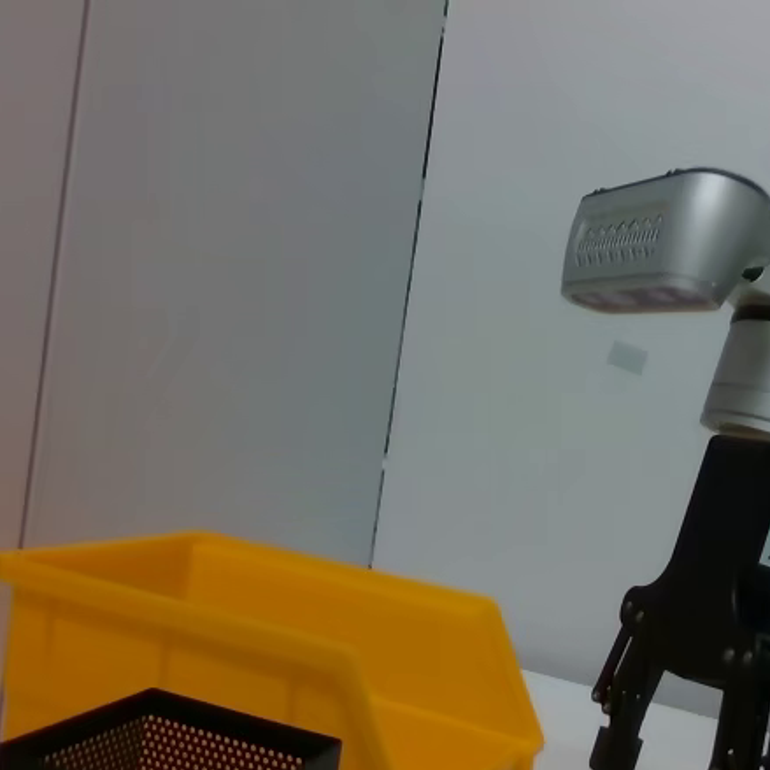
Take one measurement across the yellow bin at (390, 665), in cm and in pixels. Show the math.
Physical size ~ 23.9 cm
Edges: (11, 624), (539, 750)
Size in the image = sqrt((539 - 11)**2 + (750 - 624)**2) = 543 px
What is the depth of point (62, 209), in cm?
54.9
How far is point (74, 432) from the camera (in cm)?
57.7
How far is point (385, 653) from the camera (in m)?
0.530
